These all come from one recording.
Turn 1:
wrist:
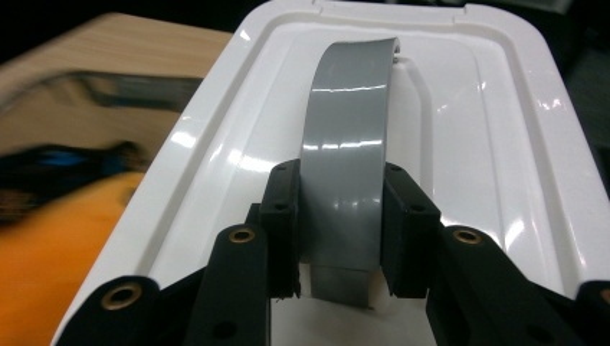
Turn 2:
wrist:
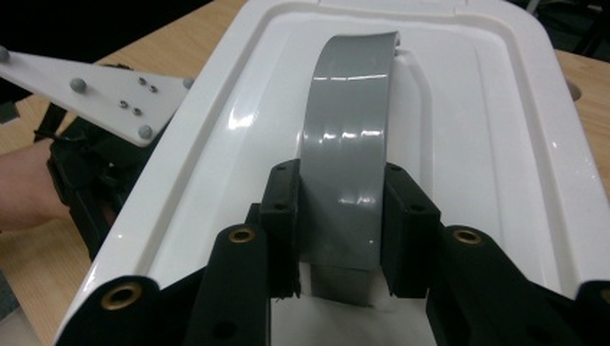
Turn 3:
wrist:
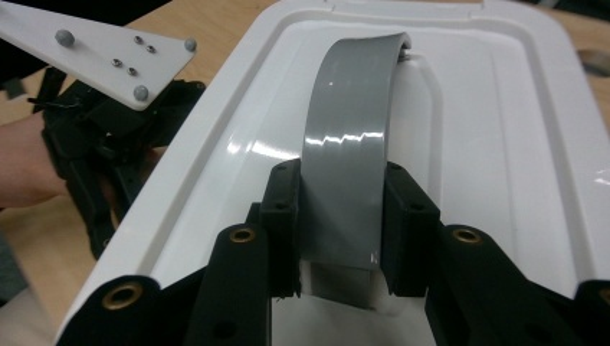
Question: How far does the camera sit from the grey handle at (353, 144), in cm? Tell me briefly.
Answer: I'd estimate 9.4 cm.

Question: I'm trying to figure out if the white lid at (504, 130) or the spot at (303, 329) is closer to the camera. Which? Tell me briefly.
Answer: The spot at (303, 329), it seems.

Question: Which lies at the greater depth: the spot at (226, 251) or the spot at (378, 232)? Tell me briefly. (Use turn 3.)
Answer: The spot at (378, 232) lies farther out.

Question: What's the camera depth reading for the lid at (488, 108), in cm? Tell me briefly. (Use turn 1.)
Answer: It's roughly 17.6 cm from the lens.

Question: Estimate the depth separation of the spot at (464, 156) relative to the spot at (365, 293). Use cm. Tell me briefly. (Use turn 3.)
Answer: Around 5.3 cm, I think.

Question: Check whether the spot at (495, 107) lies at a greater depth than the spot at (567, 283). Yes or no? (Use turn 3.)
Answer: yes

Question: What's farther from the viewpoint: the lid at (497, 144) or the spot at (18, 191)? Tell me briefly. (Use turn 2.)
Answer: The spot at (18, 191), I'd say.

